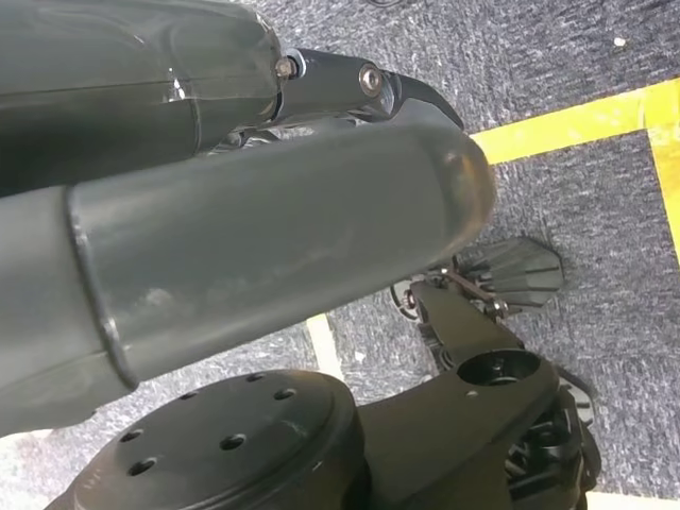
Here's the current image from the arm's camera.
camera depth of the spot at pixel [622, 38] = 486mm
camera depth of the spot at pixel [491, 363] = 281mm
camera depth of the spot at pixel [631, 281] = 529mm
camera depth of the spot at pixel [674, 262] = 507mm
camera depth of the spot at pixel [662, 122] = 485mm
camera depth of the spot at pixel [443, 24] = 568mm
